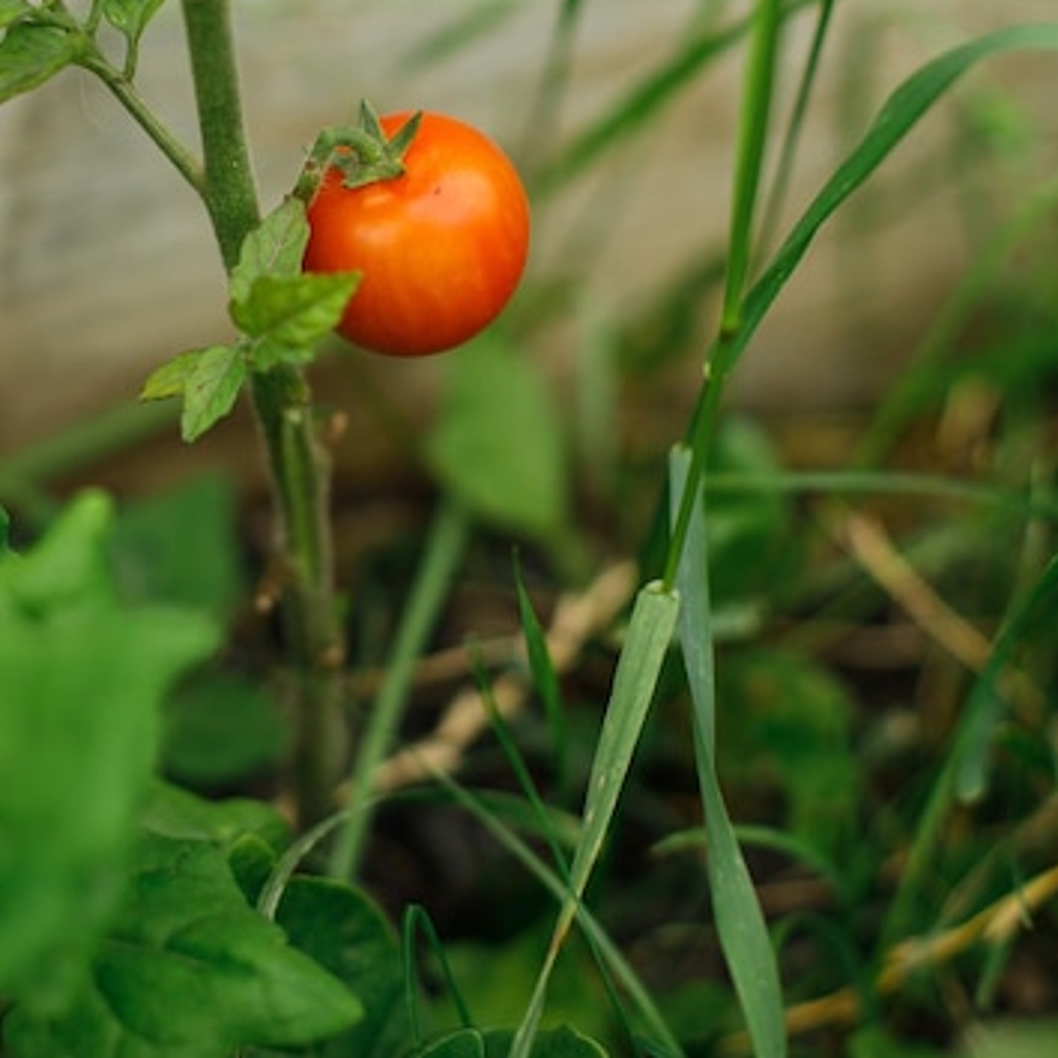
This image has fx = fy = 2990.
[request] how wide is the ripe tomato fruit, more than 0.06m?
1. Yes 2. No
[reply] 2.
